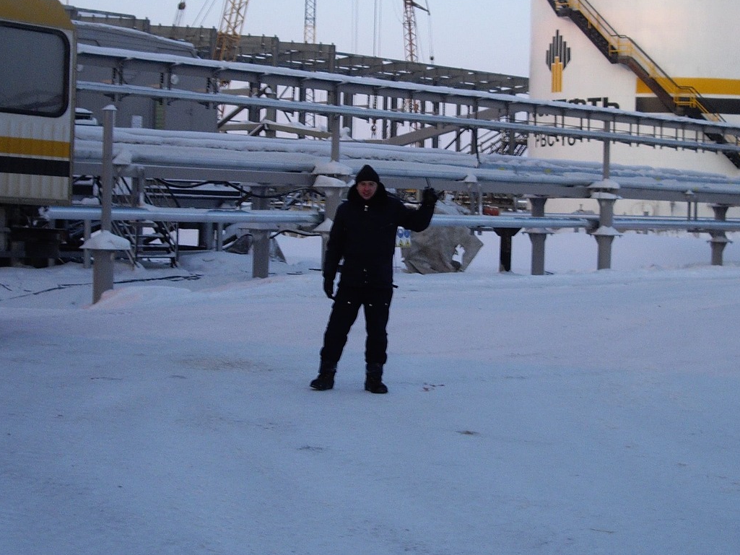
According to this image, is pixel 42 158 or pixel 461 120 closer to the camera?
pixel 42 158

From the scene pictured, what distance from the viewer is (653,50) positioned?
118ft

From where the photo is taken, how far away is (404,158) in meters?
14.5

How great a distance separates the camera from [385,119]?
1433 cm

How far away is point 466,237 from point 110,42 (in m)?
8.94

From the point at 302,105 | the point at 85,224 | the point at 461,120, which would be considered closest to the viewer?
the point at 302,105

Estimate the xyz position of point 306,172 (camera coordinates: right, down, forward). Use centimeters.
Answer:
(-70, -115, 1260)

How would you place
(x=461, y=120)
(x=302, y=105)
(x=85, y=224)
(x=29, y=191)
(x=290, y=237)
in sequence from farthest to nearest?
(x=290, y=237) → (x=85, y=224) → (x=461, y=120) → (x=302, y=105) → (x=29, y=191)

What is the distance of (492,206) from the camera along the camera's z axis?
81.6 feet

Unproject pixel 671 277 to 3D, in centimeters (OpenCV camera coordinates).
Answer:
(418, 0, 1583)

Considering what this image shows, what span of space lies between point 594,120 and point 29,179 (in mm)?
26455

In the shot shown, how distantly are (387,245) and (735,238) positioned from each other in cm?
2890

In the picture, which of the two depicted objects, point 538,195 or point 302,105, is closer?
point 302,105

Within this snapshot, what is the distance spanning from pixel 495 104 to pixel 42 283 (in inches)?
283

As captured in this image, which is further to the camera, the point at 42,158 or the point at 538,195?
the point at 538,195

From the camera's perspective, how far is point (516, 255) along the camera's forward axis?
31.9m

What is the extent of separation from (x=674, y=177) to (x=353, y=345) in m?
12.1

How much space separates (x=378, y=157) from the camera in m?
14.0

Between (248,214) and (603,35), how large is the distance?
27608 millimetres

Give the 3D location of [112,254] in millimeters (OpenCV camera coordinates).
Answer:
(-2543, -231, 11357)

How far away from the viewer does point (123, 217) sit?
11.0 m

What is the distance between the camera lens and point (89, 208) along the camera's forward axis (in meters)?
10.7

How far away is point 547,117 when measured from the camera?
31.0 metres
